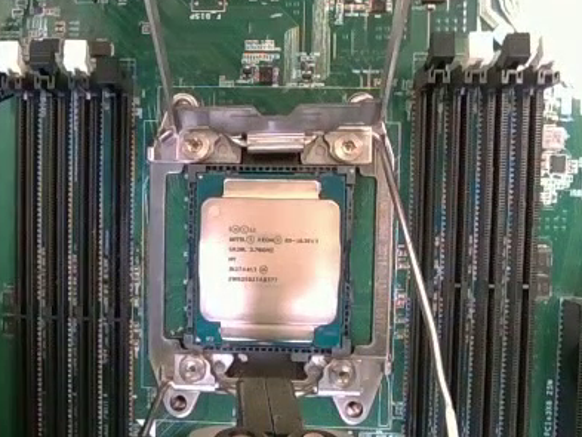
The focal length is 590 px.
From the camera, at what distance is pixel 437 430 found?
0.19m

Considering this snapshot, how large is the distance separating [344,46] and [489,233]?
2.89 inches

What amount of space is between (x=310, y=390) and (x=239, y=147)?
0.260 feet

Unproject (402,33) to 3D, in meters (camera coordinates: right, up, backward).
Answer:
(0.034, 0.058, -0.188)

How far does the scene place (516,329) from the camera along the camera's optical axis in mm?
189

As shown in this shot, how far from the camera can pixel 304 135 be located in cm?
18.2

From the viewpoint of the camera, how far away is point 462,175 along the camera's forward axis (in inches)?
7.33

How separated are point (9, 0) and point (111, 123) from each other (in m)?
0.05

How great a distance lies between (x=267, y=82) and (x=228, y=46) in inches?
0.66

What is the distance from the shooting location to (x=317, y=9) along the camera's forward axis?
0.613ft

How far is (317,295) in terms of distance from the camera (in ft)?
0.59

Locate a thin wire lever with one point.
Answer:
(425, 304)

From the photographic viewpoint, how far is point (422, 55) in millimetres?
189

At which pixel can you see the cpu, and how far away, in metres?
[270, 261], 0.179 metres

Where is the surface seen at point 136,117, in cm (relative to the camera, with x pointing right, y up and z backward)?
(-5.0, 3.3, -18.4)

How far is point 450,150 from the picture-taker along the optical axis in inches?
7.31
